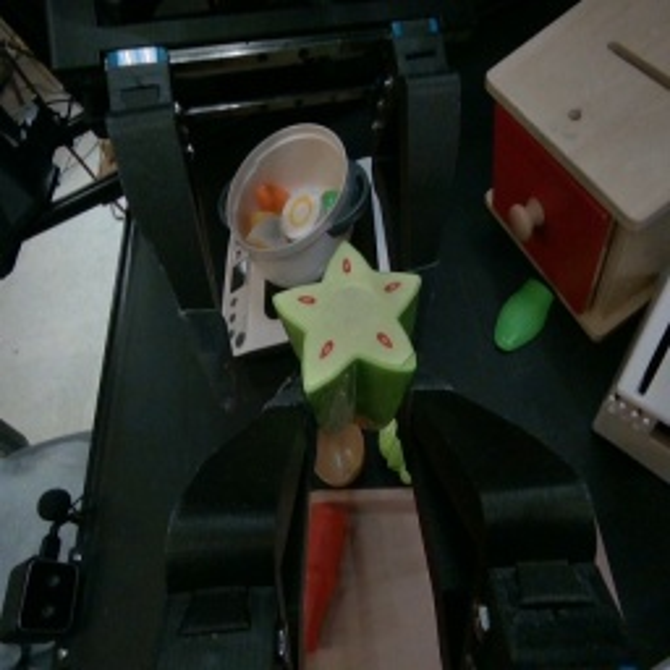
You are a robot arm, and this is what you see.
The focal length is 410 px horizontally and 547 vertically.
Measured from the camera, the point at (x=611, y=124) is 28 cm away.
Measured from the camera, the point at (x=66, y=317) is 167 cm away.
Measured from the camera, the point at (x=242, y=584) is 7 cm away.
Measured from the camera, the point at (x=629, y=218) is 25 cm away.
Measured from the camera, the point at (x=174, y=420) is 43 cm away.
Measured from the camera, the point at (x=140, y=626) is 35 cm away.
